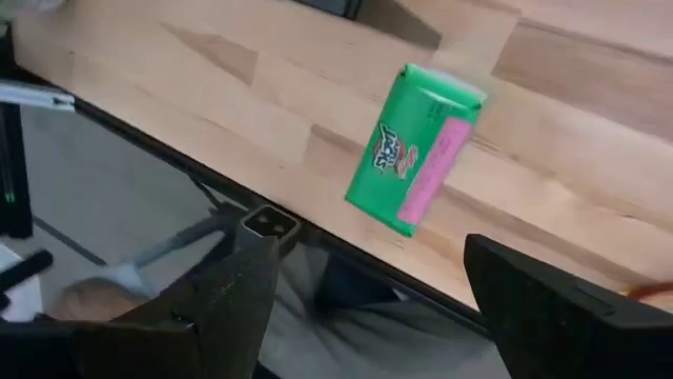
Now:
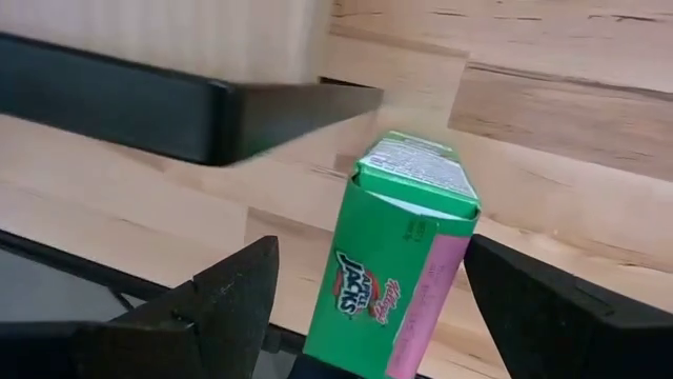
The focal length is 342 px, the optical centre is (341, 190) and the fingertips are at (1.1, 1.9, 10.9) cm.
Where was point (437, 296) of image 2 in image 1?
[443, 162]
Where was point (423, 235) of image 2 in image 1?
[439, 114]
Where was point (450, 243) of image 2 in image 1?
[457, 125]
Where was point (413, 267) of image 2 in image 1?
[429, 138]
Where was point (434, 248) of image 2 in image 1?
[445, 127]
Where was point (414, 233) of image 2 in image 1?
[434, 112]
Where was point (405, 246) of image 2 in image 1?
[426, 122]
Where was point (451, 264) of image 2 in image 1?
[456, 141]
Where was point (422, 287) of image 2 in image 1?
[433, 154]
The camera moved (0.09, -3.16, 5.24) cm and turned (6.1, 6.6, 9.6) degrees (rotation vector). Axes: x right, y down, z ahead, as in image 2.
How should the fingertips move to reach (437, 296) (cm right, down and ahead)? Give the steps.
Match in image 1: (443, 162)
Lens distortion: small
Corrected for the turn = (443, 162) rotated by (-6.1, -6.6, -9.6) degrees = (398, 186)
Parallax in y = 186 − 296 = -110 px
Pixels from centre = 186 − 190 = -4 px
Depth = (focal length × move down − pixels from centre × move ahead) / parallax = (342 × (-3.16) − (-4) × 5.24) / (-110) = (-1080.72 − (-20.96)) / (-110) = -1059.76 / (-110) = 9.6 cm
Right of the camera = (x − centre x) × depth / focal length = (437 − 341) × 9.6 / 342 = 2.7 cm
Down from the camera = (y − centre y) × depth / focal length = (296 − 190) × 9.6 / 342 = 3.0 cm
Offset = (right, down, depth) − fingertips = (2.7, 3.0, 9.6) − (1.1, 1.9, 10.9) = (1.6, 1.1, -1.3) cm
Between the fingers? yes
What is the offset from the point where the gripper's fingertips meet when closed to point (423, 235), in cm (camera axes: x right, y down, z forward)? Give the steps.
Match in image 1: (439, 114)
Lens distortion: small
Corrected for the turn = (439, 114) rotated by (-6.1, -6.6, -9.6) degrees = (386, 141)
Parallax in y = 141 − 235 = -94 px
Pixels from centre = 141 − 190 = -49 px
Depth = (focal length × move down − pixels from centre × move ahead) / parallax = (342 × (-3.16) − (-49) × 5.24) / (-94) = (-1080.72 − (-256.76)) / (-94) = -823.96 / (-94) = 8.8 cm
Right of the camera = (x − centre x) × depth / focal length = (423 − 341) × 8.8 / 342 = 2.1 cm
Down from the camera = (y − centre y) × depth / focal length = (235 − 190) × 8.8 / 342 = 1.2 cm
Offset = (right, down, depth) − fingertips = (2.1, 1.2, 8.8) − (1.1, 1.9, 10.9) = (1.0, -0.7, -2.1) cm
Between the fingers? maybe
